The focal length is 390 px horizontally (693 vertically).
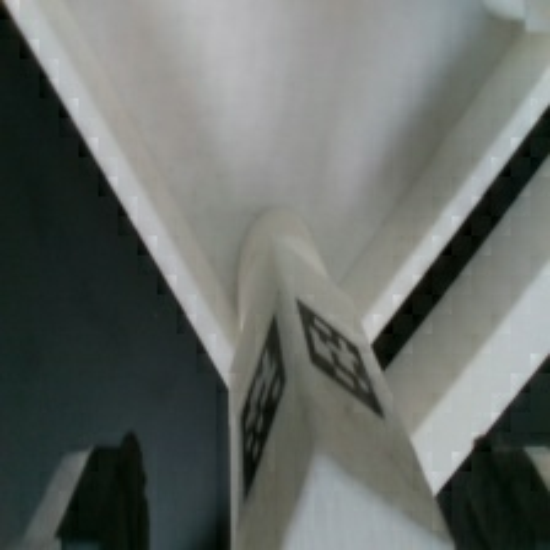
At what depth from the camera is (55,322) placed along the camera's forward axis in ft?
0.510

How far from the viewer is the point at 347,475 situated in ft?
0.223

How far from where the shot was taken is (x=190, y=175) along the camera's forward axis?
14.9cm

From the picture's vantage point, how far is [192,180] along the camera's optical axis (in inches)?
5.89

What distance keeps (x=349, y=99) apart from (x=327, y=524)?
0.106 m

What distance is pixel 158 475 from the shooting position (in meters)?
0.174

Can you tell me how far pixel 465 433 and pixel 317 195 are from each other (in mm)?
78

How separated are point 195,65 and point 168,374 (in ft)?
0.240

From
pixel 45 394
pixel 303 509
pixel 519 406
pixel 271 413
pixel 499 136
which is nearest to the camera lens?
pixel 303 509

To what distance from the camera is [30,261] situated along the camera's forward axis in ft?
0.491

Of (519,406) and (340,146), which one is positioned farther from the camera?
(519,406)

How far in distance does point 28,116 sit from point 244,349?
3.95 inches

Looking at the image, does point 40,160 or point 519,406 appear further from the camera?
point 519,406

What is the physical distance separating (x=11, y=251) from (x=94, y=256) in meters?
0.030

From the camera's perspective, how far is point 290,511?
0.223 ft

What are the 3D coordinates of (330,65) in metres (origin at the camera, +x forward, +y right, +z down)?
(0.148, 0.020, -0.044)

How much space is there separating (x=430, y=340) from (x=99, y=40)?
0.476 feet

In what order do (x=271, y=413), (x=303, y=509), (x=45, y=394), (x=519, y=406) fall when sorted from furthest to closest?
(x=519, y=406), (x=45, y=394), (x=271, y=413), (x=303, y=509)

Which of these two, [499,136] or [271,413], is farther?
[499,136]

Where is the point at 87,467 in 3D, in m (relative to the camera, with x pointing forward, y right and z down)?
(0.076, -0.038, 0.022)

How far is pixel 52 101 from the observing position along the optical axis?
0.141m

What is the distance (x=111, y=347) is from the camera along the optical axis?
6.31 inches

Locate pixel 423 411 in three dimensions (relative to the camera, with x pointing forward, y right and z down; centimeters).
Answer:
(15.3, 5.7, 3.1)
